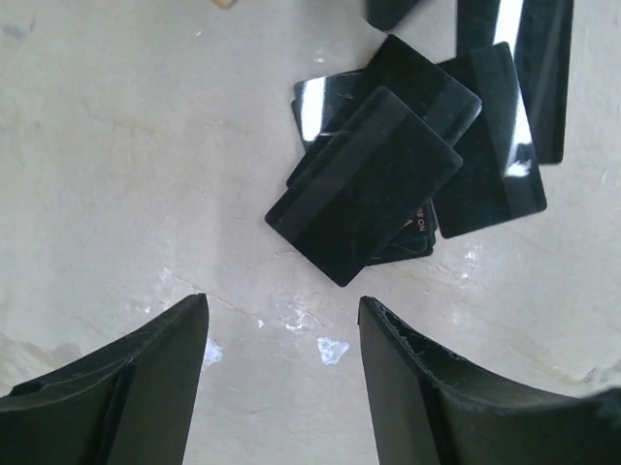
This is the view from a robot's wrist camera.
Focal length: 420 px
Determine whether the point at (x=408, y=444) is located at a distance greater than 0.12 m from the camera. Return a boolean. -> false
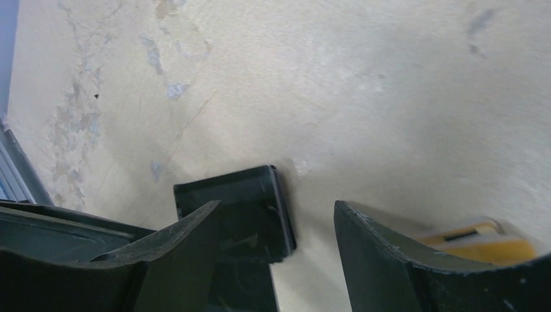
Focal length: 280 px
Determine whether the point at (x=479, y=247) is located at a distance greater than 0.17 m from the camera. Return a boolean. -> false
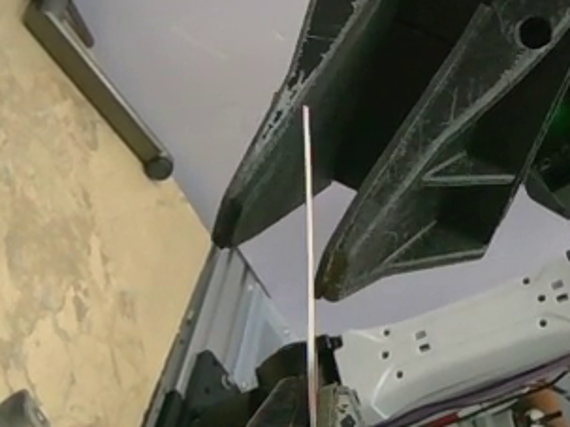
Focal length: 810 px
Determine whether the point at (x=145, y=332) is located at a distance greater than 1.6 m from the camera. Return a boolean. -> false
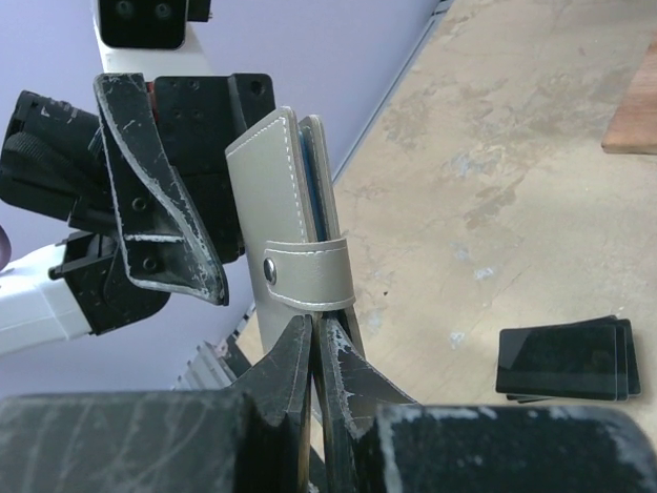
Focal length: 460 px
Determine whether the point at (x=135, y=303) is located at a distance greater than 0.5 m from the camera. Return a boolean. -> false
